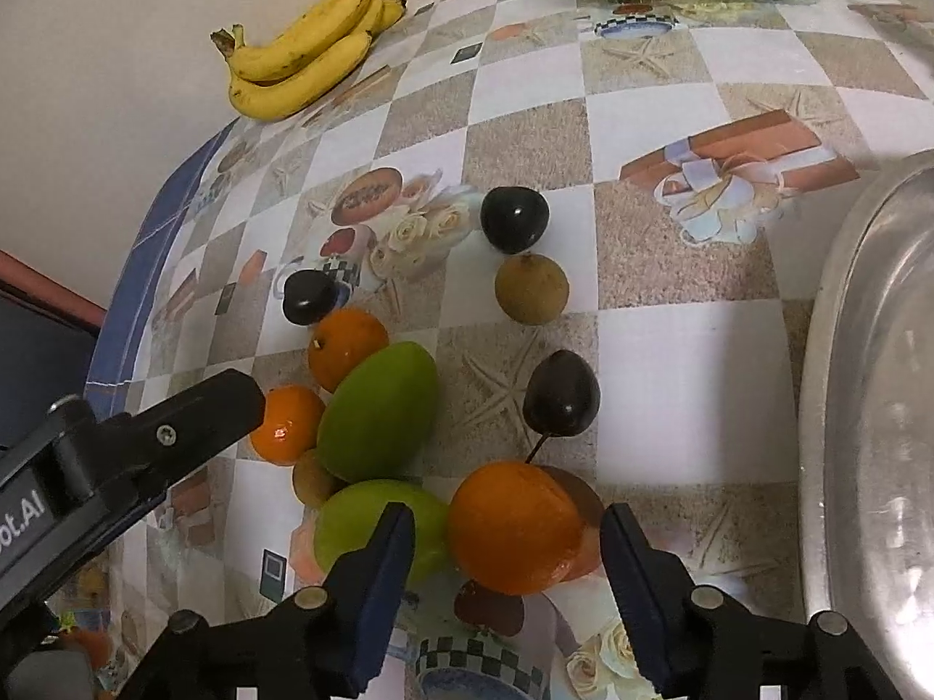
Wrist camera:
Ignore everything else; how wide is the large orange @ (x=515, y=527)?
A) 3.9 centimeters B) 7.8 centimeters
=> A
